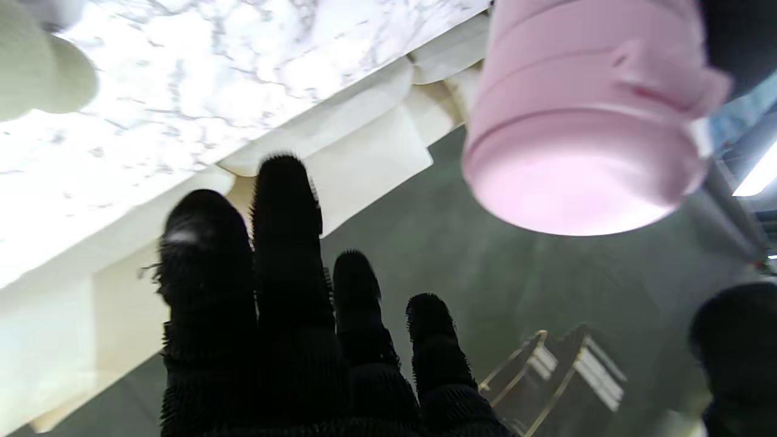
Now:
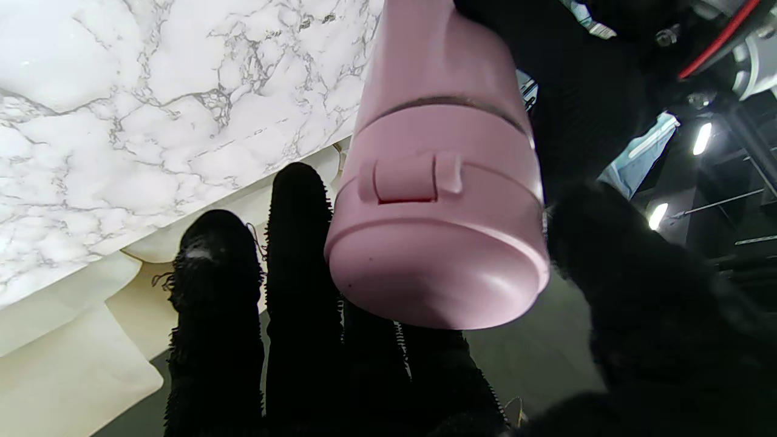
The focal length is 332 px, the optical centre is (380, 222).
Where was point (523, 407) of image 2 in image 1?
[593, 336]
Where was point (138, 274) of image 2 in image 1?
[233, 187]
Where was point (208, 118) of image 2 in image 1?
[295, 19]
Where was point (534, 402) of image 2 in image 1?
[602, 328]
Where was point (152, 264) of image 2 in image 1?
[244, 178]
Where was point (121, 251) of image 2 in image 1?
[217, 165]
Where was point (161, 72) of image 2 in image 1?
out of view
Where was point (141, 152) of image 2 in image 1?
[237, 58]
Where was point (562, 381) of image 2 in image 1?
[636, 312]
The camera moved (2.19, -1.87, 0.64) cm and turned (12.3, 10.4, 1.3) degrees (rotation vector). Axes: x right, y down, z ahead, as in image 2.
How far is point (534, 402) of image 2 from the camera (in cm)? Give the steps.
Match in image 1: (602, 328)
Lens distortion: small
With the camera's turn undone = (602, 328) rotated by (-12.3, -10.4, -1.3) degrees = (542, 393)
Disparity in y = 393 - 402 = -9 px, too small to triangulate
Depth ≈ 78.3 cm
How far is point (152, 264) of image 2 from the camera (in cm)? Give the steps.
Match in image 1: (244, 178)
Lens distortion: small
With the camera's turn undone = (244, 178) rotated by (-12.3, -10.4, -1.3) degrees = (168, 253)
Disparity in x = 168 - 152 = 16 px
Pixels from centre = 168 - 380 = -212 px
Depth = (focal length × move right - pixels from centre × move ahead) / disparity = (332 × 2.19 - (-212) × 0.64) / 16 = (727.08 - (-135.68)) / 16 = 862.76 / 16 = 53.9 cm
